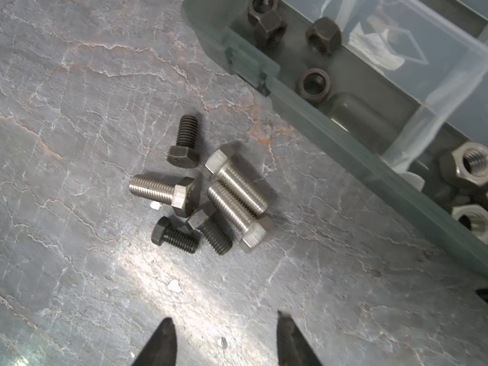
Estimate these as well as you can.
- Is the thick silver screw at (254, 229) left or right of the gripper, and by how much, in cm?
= 2.0 to the right
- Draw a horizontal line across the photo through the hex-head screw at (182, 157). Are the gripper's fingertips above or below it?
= Below.
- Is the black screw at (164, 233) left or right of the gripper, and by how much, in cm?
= 4.2 to the left
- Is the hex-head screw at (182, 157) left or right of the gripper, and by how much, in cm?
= 2.8 to the left
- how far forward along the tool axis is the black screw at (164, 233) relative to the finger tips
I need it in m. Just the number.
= 0.086
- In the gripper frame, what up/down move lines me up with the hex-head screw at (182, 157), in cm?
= 3.0 up
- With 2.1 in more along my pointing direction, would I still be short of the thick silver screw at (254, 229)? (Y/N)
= Y.
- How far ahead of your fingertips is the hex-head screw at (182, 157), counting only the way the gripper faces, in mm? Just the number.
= 101
